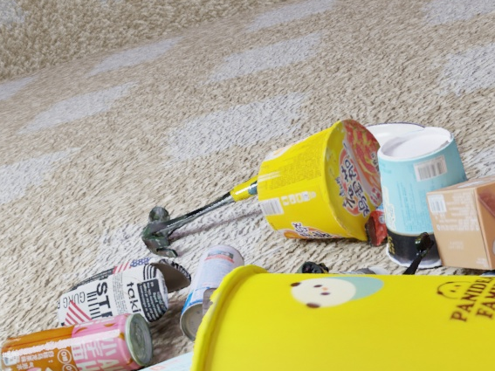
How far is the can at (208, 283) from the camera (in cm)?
85.4
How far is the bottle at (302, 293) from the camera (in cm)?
71.3
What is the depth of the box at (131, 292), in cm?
88.5
